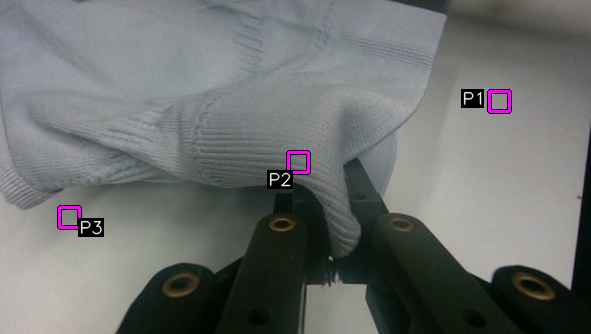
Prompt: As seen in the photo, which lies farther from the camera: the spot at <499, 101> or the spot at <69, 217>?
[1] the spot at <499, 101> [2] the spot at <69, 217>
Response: [1] the spot at <499, 101>

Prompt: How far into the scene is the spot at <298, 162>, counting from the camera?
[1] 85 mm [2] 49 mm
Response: [1] 85 mm

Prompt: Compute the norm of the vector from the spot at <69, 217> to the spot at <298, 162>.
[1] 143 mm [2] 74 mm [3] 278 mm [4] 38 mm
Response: [1] 143 mm

